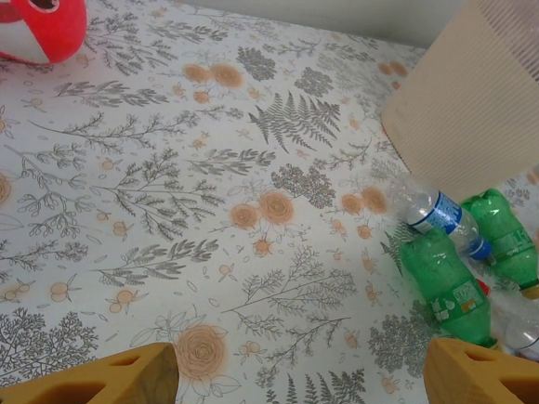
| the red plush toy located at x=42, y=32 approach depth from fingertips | 28.3 centimeters |
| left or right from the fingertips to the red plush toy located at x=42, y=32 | left |
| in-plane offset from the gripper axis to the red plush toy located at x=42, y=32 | left: 22.3 centimeters / up: 8.7 centimeters |
